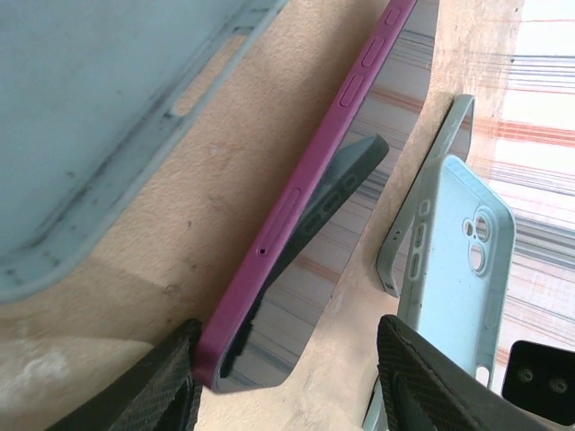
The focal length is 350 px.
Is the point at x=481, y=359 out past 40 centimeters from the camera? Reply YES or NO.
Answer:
NO
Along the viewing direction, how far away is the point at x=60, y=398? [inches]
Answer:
Approximately 2.7 inches.
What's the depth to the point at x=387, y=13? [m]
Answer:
Around 0.106 meters.
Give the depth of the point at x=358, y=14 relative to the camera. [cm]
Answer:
It's roughly 11.5 centimeters from the lens.
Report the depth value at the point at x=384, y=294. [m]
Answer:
Approximately 0.258 meters.
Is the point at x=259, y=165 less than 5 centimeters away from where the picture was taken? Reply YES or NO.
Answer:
NO
